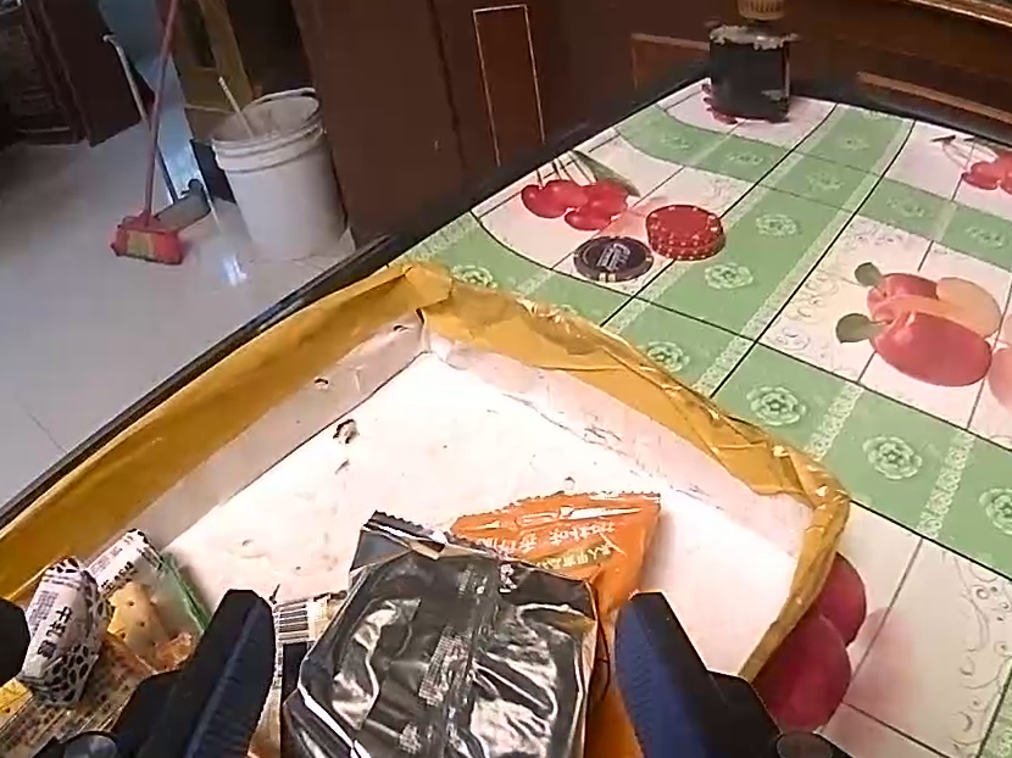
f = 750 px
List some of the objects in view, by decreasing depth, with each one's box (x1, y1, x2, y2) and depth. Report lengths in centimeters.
1. white plastic bucket: [210, 89, 345, 258], 173.6 cm
2. black round disc: [573, 235, 654, 283], 34.3 cm
3. red round disc: [646, 204, 725, 260], 34.0 cm

